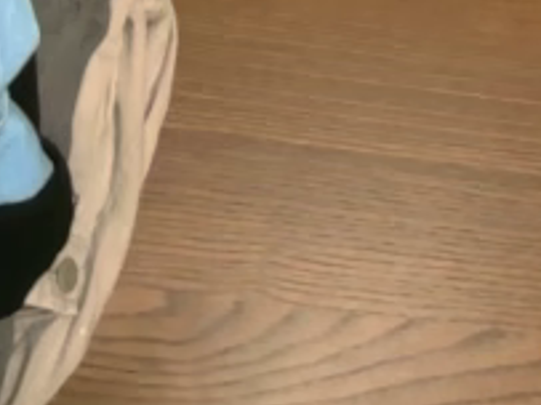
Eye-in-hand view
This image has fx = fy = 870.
(1) How far does the camera sit from the surface at column 334, row 315? Round it. Write numbers in words.
Solution: Forty-seven centimetres.
(2) How far does the camera sit from the surface at column 30, row 275? Round it. Write numbers in words.
Solution: Thirty-seven centimetres.
(3) How far does the camera sit from the surface at column 6, row 321? Round it. Write numbers in words.
Solution: Forty centimetres.
(4) How far does the camera sit from the surface at column 377, row 115? Round it. Write numbers in words.
Solution: Fifty centimetres.
